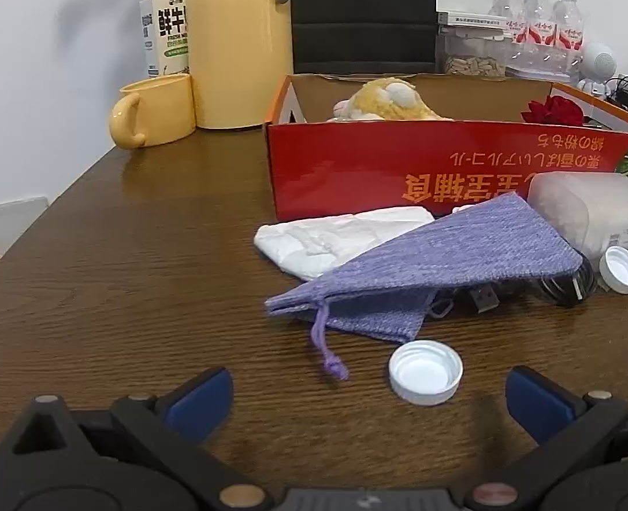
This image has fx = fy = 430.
### Identify whichever of point 620,52 and the wooden counter at 113,294 lies farther from the camera. Answer in a sentence.
Point 620,52 is more distant.

### Can you tell how far point 612,84 is from the camera? Tell me briefly.
Maybe 0.670 m.

### Point 369,463 and the white folded cloth at 338,239: which one is nearer to the camera? Answer in a sentence.
Point 369,463 is closer to the camera.

